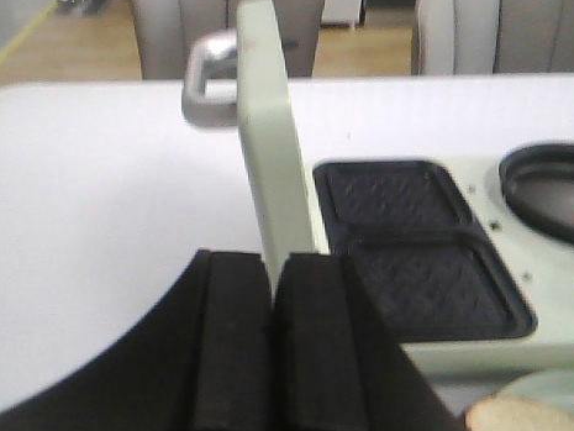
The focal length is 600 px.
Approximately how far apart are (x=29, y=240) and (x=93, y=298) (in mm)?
116

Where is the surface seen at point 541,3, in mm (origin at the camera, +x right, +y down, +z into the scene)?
(579, -483, 1358)

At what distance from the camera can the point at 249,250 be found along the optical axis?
23.76 inches

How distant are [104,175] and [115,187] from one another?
0.096ft

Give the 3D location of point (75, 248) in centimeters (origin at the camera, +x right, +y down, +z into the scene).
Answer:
(-20.8, 3.2, 60.1)

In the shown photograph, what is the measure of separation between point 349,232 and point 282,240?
188 mm

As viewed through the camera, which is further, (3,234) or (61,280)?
(3,234)

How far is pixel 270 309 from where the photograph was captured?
0.331ft

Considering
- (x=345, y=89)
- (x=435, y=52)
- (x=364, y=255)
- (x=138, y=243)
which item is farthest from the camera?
(x=435, y=52)

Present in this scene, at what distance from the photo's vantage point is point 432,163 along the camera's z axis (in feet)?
2.056

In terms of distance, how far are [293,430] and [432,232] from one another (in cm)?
48.0

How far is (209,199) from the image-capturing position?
673mm

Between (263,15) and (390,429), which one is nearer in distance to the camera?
(390,429)

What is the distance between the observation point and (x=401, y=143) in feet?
2.553

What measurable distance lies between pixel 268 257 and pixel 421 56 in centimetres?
103.5

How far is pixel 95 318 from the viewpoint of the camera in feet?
1.736

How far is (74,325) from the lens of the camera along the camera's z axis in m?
0.522

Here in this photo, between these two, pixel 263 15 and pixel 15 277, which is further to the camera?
pixel 15 277

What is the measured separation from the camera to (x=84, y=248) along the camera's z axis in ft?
1.973

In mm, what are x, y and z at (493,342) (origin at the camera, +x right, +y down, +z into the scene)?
(143, 87, 435)

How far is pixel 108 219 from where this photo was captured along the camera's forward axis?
2.101ft

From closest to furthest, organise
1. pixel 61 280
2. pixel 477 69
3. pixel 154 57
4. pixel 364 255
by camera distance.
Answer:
pixel 364 255 < pixel 61 280 < pixel 477 69 < pixel 154 57

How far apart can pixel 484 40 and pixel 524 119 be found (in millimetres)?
621
